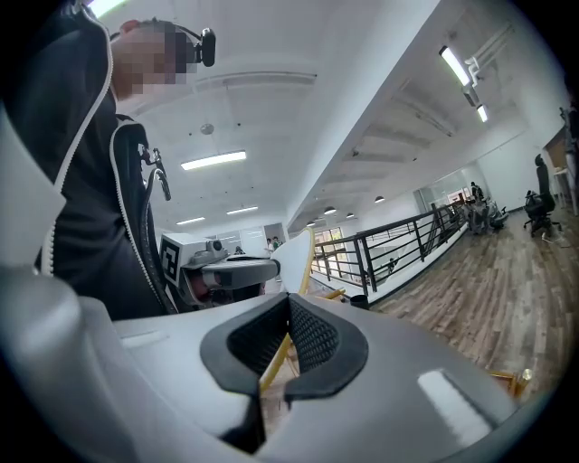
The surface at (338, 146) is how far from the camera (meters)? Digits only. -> 1.617
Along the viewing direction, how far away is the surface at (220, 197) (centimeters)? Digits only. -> 524.9
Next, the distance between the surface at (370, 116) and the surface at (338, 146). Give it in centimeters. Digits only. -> 58.1
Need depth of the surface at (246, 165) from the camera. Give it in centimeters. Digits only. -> 373.1
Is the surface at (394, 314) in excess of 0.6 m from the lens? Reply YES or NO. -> YES
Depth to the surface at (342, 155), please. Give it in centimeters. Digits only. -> 177.3
